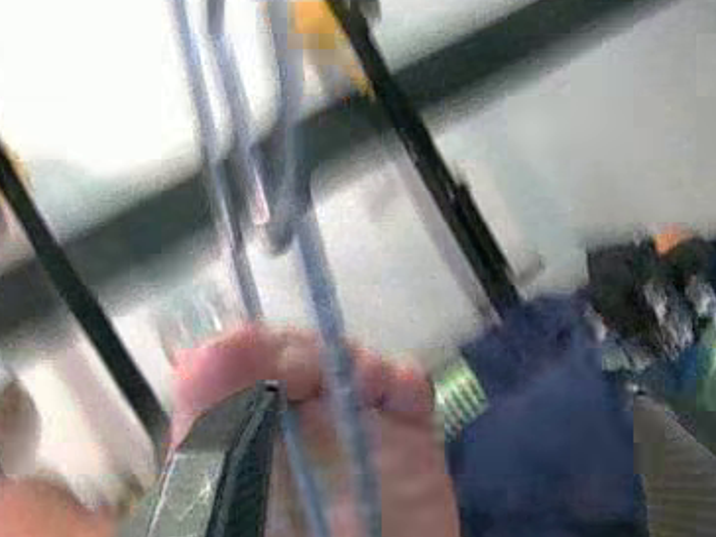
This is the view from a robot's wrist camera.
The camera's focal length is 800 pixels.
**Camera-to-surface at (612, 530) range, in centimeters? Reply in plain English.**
Judging by eye, the surface at (612, 530) is 41.5 centimeters from the camera.

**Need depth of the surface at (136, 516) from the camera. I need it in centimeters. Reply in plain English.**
The surface at (136, 516) lies at roughly 8.1 centimeters from the camera.

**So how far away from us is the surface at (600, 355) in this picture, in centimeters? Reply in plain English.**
The depth of the surface at (600, 355) is 49.8 centimeters.

